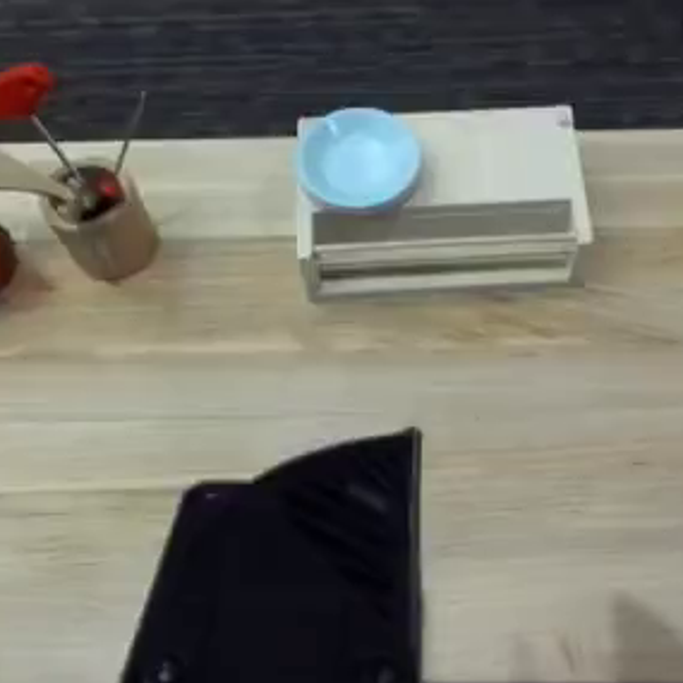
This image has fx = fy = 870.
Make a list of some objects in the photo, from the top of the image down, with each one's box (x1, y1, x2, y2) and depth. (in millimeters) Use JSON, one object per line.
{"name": "white box", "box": [297, 105, 594, 300], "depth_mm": 561}
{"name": "light blue bowl", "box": [295, 108, 422, 213], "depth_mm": 559}
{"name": "wooden cup", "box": [41, 161, 161, 283], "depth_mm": 572}

